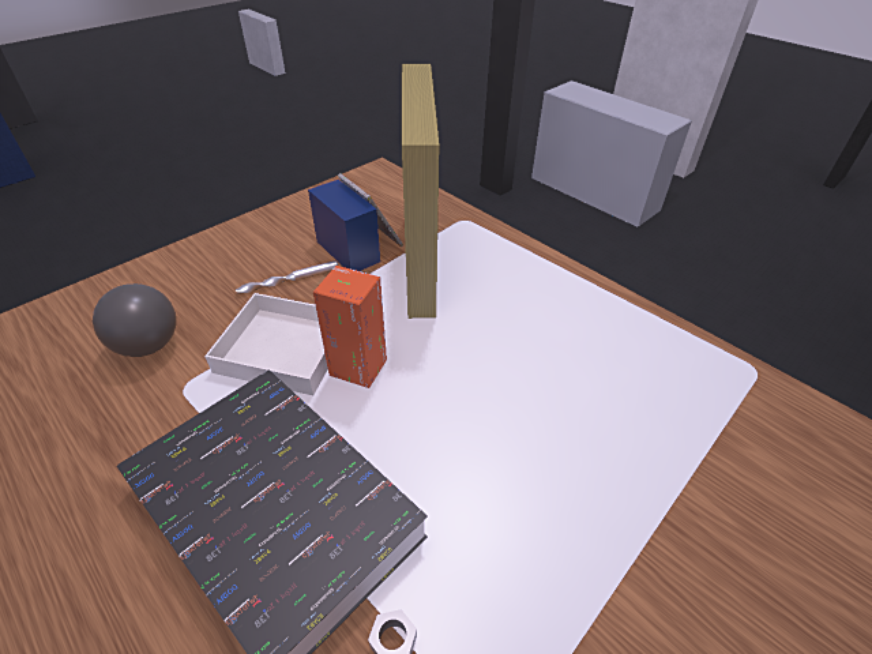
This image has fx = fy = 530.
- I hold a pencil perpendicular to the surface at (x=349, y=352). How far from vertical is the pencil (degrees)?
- about 90°
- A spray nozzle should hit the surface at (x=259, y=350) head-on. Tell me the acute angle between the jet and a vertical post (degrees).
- about 0°
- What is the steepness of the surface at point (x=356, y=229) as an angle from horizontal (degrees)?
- about 90°
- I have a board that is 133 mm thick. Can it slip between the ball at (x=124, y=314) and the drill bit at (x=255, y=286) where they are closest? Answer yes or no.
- no
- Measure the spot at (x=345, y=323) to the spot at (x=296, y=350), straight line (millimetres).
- about 102 mm
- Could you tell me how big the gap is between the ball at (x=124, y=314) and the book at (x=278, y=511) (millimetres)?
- about 102 mm
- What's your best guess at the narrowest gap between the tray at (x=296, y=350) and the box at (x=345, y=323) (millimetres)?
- about 4 mm
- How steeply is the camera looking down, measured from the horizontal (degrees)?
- about 44°
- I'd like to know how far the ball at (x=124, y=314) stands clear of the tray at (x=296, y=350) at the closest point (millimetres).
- about 44 mm
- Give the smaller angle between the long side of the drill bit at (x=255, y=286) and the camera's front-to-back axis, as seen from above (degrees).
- about 64°
